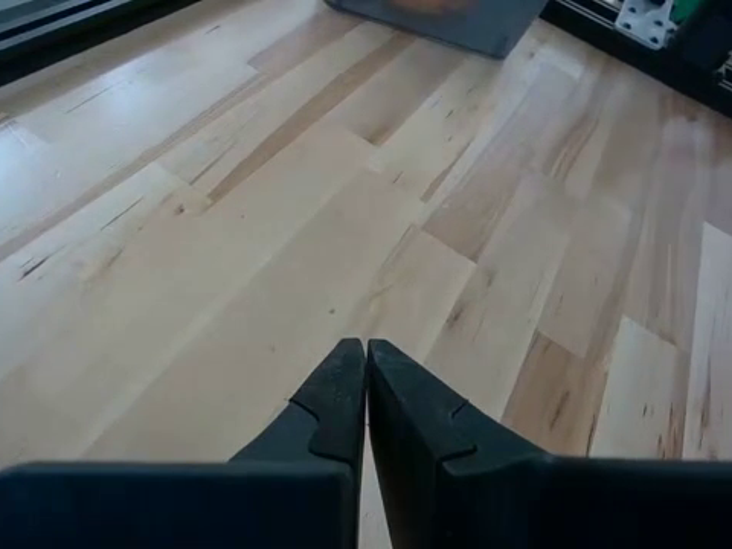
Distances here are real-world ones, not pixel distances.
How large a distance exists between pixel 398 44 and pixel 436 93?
64mm

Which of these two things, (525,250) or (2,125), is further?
(525,250)

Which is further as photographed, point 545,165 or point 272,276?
point 545,165

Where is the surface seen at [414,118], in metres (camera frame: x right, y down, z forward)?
(0.033, -0.111, 0.357)

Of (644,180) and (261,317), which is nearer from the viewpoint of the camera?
(261,317)

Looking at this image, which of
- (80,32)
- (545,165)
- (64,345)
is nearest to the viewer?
(64,345)

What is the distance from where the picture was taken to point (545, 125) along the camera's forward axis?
1.325ft

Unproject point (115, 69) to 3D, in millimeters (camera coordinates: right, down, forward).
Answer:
(-156, -127, 293)

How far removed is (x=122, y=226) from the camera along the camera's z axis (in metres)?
0.230

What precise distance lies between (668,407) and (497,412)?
0.103 meters

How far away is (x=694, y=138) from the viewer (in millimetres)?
469

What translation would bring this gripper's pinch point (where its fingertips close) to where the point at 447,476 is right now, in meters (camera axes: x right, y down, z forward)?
(0.009, 0.003, -0.053)

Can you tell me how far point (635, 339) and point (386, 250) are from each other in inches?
5.96

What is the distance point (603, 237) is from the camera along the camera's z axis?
0.340m

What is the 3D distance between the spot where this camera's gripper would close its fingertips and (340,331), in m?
0.126

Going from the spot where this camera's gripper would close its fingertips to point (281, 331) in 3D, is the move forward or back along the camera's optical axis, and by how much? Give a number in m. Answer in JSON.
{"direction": "forward", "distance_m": 0.115}

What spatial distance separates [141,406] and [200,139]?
0.528 feet

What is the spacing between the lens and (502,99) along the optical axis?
409 millimetres

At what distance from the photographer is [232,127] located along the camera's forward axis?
29.4 cm

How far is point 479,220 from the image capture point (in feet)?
1.029

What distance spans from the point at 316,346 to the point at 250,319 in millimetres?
33

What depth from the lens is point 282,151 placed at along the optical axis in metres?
0.295

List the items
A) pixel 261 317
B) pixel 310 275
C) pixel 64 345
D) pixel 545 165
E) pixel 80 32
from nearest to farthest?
pixel 64 345 → pixel 261 317 → pixel 310 275 → pixel 80 32 → pixel 545 165

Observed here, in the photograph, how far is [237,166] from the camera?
0.277m

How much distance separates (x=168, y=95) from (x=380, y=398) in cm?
27.6

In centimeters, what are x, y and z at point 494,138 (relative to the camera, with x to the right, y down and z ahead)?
(9.4, -10.0, 37.3)

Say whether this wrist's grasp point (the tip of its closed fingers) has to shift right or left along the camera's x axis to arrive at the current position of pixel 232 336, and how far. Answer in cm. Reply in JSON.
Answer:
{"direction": "left", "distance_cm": 6.0}
